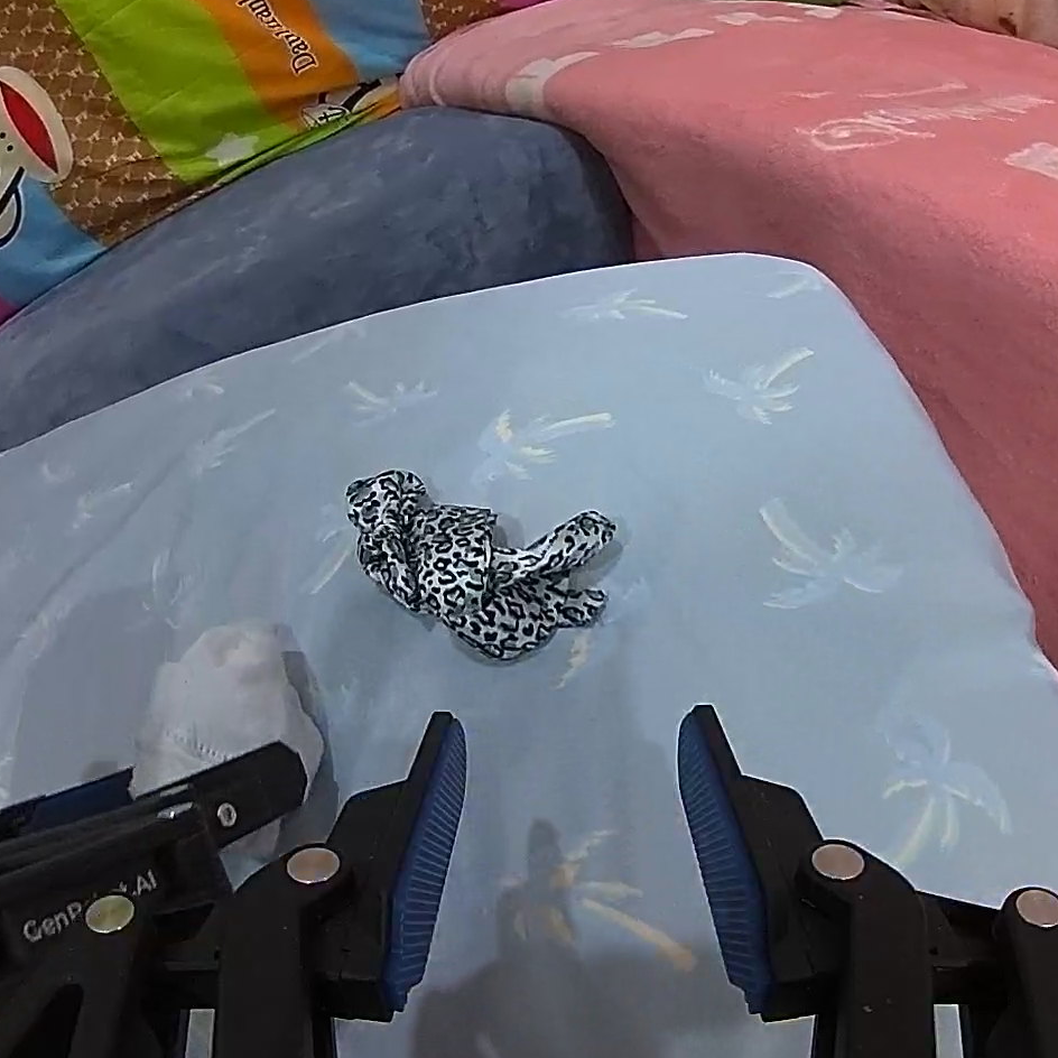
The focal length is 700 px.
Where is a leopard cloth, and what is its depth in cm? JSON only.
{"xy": [478, 563], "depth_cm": 20.9}
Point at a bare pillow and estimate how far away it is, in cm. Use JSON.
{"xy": [790, 484], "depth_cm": 23.0}
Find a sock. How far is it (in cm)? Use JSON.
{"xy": [229, 685], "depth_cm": 17.0}
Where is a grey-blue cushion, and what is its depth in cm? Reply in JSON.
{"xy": [297, 240], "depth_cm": 52.9}
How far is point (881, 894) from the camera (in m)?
0.071
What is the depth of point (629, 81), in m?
0.474
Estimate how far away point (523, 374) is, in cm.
29.5
